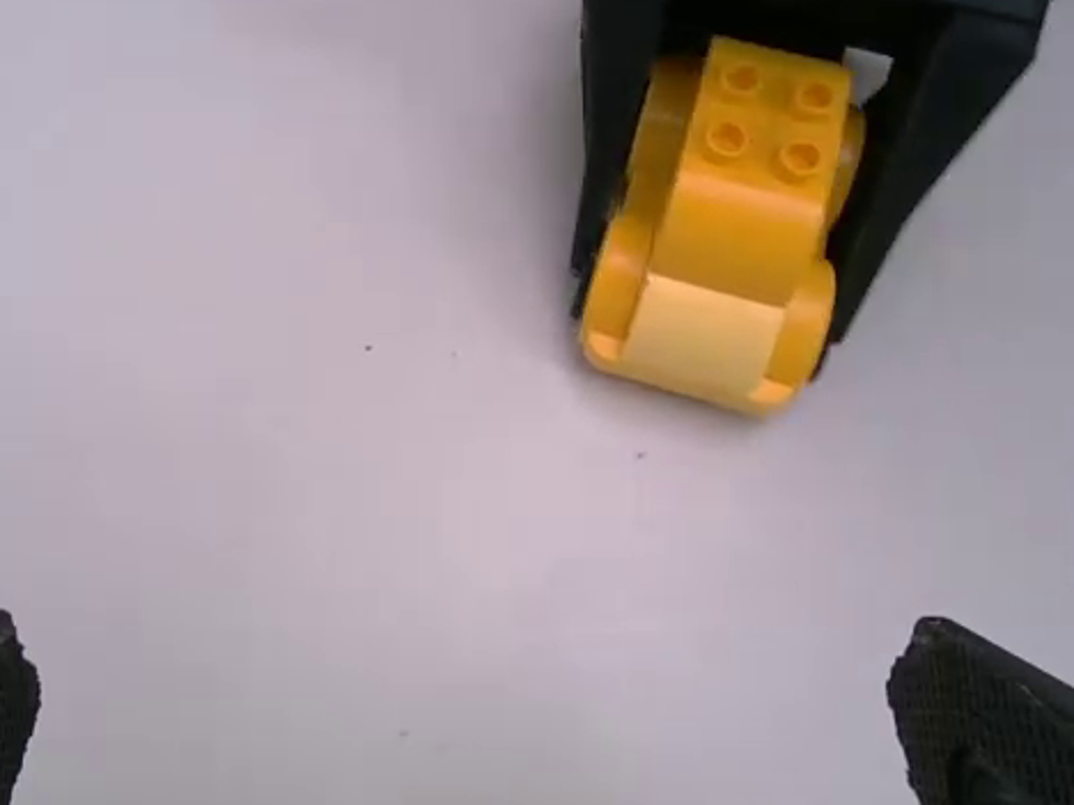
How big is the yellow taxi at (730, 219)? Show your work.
Actual span: about 8.3 cm
Edge pixels: (686, 395), (773, 48)
Span in pixels = sqrt((773 - 686)^2 + (395 - 48)^2) = 358 px
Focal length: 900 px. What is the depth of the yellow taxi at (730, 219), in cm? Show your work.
Distance from the camera = focal length * actual span / span in pixels = 900 * 8.3 / 358 = 20.9 cm
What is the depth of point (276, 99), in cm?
27.1
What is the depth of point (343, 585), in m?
0.22
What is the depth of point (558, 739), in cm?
20.5
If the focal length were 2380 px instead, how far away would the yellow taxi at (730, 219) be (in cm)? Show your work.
Distance from the camera = focal length * actual span / span in pixels = 2380 * 8.3 / 358 = 55.2 cm
